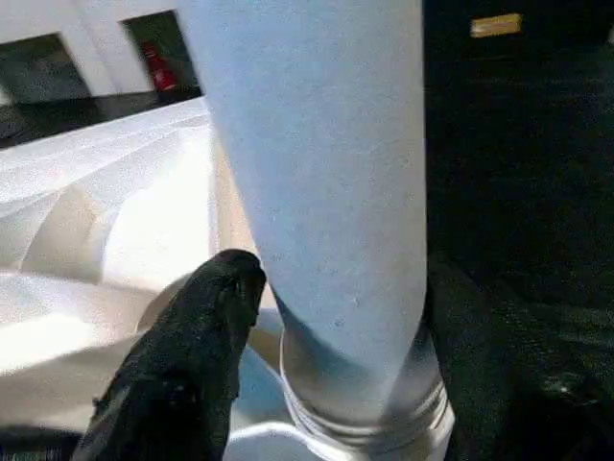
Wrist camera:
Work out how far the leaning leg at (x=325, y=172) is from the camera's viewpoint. 0.065 m.
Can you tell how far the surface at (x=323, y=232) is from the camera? 0.071 m.
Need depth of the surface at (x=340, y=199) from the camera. 0.068 m.
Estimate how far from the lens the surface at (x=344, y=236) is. 0.072 m.
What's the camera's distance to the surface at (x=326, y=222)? 0.070 m.
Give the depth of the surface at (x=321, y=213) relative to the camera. 0.069 m.
